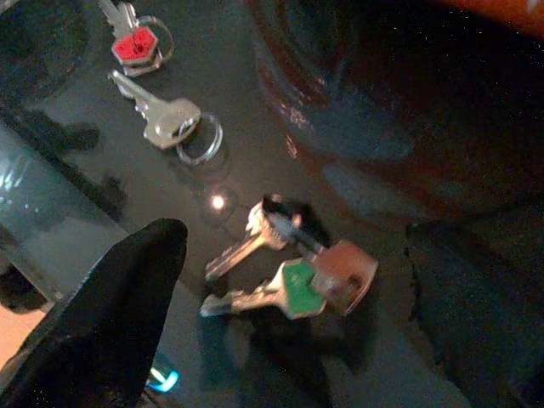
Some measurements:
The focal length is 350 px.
How far back from the lens is the point at (208, 274)?
[A] 2.8 inches
[B] 11.3 inches
[C] 5.7 inches

C

Please estimate how far the point at (231, 329) lies from the point at (198, 359).
[A] 1.5 inches
[B] 0.7 inches

B

How far is the point at (167, 28) from me, looking through this camera?
[A] 4.8 inches
[B] 7.2 inches

B

Is the point at (28, 225) less than 3.2 inches out from the lens?
[A] No
[B] Yes

A

